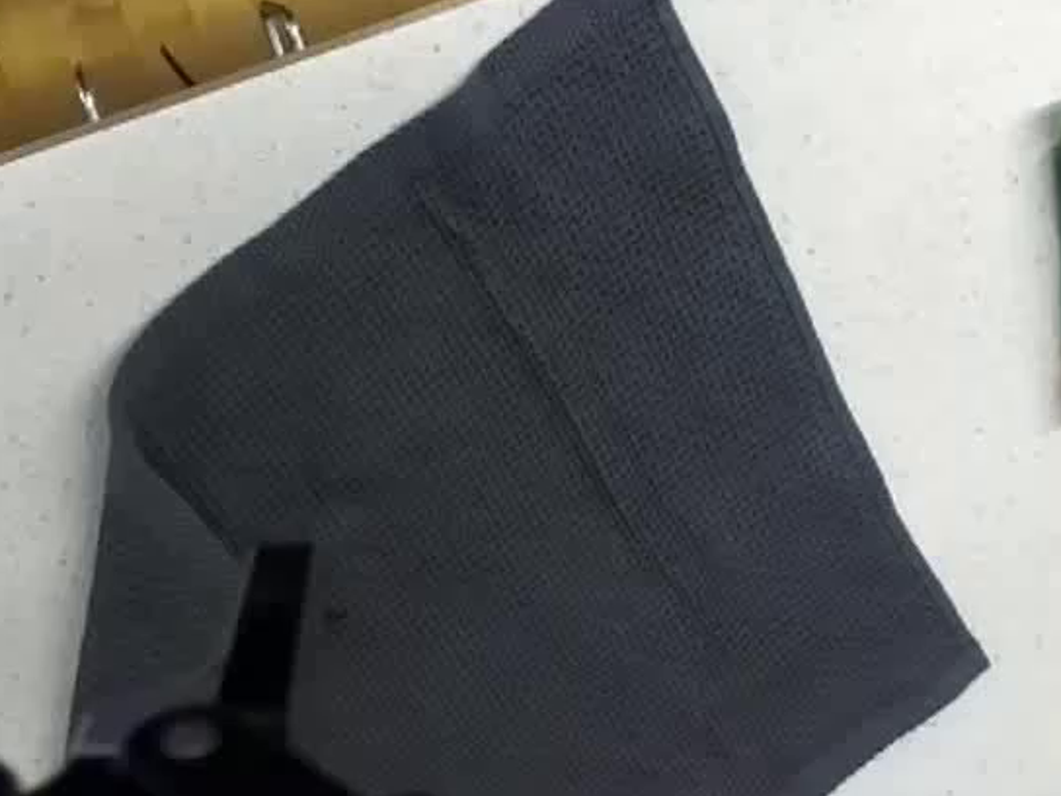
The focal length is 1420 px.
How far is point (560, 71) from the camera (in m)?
0.492
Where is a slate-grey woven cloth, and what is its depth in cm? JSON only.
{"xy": [523, 408], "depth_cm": 52.5}
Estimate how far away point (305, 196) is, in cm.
48.8
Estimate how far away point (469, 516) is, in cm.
53.3
